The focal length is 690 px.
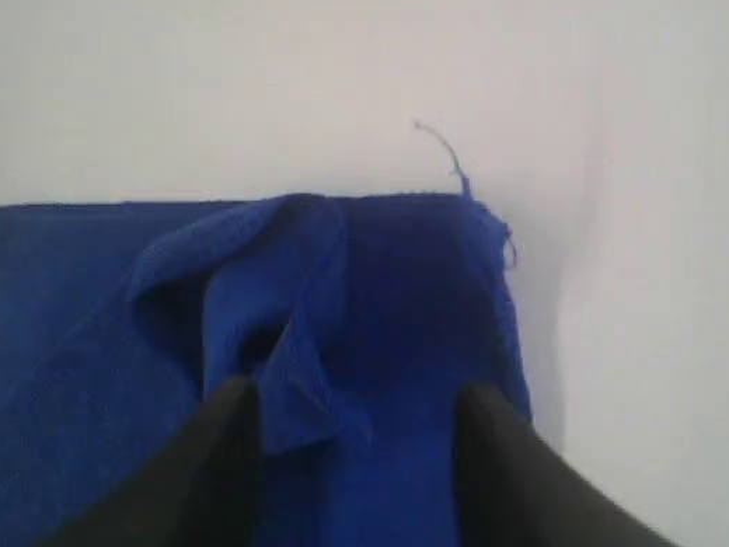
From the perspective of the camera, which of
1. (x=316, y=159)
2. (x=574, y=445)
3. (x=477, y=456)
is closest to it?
(x=477, y=456)

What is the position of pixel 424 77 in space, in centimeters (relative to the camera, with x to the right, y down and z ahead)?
(2.0, -6.6, 23.1)

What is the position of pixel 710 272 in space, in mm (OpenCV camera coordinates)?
(91, 0, 184)

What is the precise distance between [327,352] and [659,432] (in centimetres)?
9.5

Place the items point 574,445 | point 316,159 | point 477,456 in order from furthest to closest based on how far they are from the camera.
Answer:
point 316,159 > point 574,445 > point 477,456

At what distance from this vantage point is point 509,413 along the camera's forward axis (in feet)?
0.34

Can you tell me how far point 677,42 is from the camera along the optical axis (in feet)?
0.65

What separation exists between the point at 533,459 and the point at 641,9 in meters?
0.16

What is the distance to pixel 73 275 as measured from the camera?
0.920 feet

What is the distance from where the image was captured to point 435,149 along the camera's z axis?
225mm

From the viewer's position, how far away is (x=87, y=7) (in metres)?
0.32

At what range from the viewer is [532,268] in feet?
0.67

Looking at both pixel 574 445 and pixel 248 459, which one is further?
pixel 574 445

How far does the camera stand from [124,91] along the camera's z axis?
29.4 cm

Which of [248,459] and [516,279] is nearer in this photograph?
[248,459]

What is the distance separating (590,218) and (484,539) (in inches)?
4.93

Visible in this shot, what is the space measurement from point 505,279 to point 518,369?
0.03 meters

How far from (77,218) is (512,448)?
24.5 centimetres

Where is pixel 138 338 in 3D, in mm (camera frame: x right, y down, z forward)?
(-82, 23, 250)

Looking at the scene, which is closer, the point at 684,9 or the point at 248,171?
the point at 684,9

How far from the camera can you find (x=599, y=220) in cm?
19.8

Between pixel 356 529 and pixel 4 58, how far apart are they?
0.28m

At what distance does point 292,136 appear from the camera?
0.25m
